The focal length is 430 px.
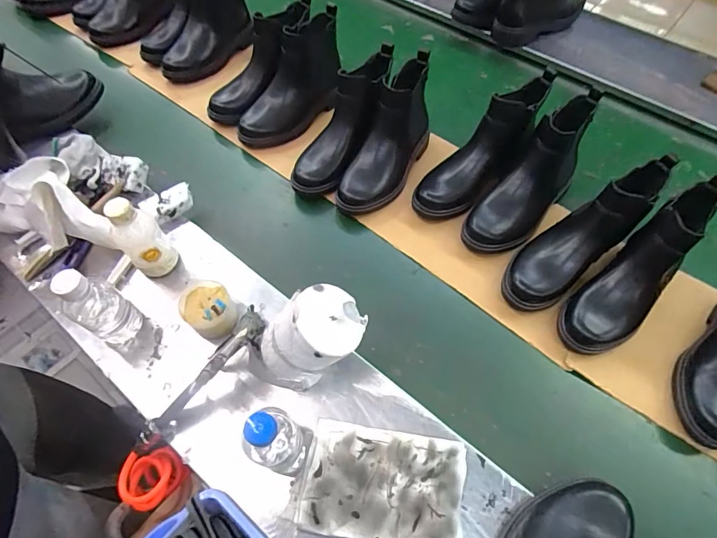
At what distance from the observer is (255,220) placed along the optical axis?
0.745 metres

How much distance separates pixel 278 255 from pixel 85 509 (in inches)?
17.79

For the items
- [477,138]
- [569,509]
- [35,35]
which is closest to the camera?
[569,509]

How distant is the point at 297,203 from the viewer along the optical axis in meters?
0.752

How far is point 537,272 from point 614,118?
1.497ft

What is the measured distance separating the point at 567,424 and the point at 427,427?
189mm

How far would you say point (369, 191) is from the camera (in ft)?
2.293

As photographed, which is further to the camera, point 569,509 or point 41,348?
point 41,348

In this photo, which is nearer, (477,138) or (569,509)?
(569,509)

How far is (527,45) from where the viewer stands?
948 millimetres

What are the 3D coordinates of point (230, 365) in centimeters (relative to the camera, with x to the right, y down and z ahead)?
(-17.0, 12.8, 57.3)

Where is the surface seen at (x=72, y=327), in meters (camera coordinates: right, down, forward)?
(-0.391, 0.080, 0.589)

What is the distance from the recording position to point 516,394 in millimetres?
566

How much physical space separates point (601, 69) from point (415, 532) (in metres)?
0.960

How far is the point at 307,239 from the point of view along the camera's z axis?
2.330ft

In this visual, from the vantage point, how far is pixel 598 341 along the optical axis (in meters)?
0.573

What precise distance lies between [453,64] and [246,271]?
701 mm

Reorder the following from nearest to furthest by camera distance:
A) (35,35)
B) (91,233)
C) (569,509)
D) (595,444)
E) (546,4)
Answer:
(569,509), (595,444), (91,233), (546,4), (35,35)

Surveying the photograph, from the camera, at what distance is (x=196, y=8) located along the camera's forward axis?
2.921 ft

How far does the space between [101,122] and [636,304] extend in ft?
3.266

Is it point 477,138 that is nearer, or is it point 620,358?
point 620,358

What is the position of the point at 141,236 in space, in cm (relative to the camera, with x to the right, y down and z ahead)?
(-28.8, -4.3, 57.2)

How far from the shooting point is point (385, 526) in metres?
0.451
